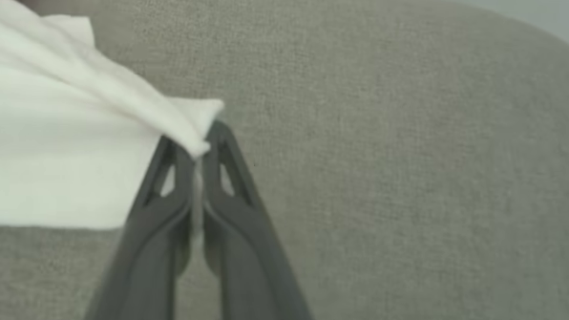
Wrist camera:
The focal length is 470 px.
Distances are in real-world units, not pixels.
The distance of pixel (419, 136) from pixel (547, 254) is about 9 cm.
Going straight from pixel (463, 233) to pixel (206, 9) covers 19 cm.
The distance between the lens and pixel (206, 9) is 28 cm.
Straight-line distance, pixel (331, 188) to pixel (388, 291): 5 cm.
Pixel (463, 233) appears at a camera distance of 27 cm.
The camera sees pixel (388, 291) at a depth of 24 cm.
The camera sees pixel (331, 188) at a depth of 25 cm.
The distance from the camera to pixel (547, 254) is 28 cm.
